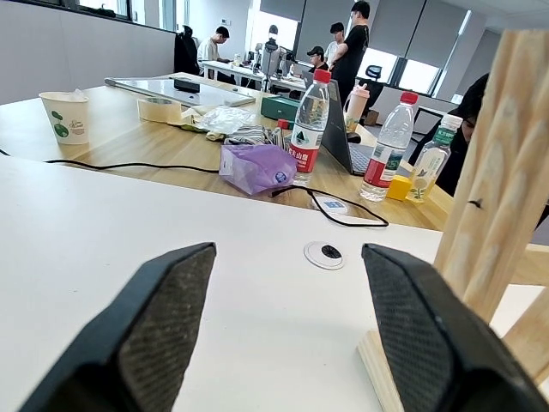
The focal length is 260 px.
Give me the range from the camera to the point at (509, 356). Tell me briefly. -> Estimated at 4.8 centimetres.
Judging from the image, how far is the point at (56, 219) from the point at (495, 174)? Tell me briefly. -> Estimated: 41.1 centimetres.
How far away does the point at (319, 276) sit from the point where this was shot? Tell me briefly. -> 32.2 centimetres or so.
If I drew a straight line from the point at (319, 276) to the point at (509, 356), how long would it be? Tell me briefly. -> approx 27.6 centimetres
